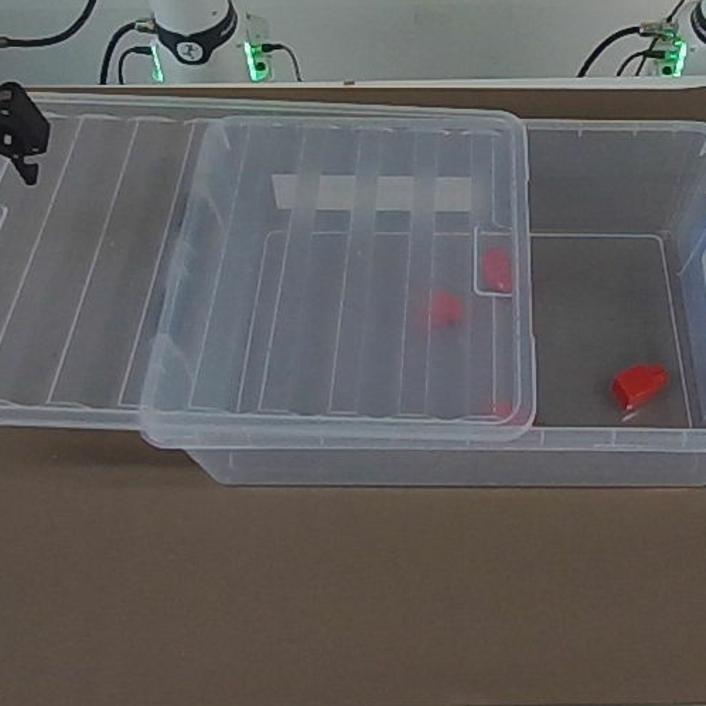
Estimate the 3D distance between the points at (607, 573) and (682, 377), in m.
0.24
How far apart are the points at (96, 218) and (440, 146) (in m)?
0.36
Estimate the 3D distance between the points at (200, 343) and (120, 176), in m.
0.23
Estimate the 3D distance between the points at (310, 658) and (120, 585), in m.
0.20
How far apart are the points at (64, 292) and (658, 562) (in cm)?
63.3
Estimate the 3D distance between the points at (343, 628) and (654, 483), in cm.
34.6
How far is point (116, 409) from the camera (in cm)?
75.2
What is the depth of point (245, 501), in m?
0.89
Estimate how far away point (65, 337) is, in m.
0.79
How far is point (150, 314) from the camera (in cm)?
81.0
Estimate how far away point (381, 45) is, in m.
1.99
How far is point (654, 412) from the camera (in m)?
0.96
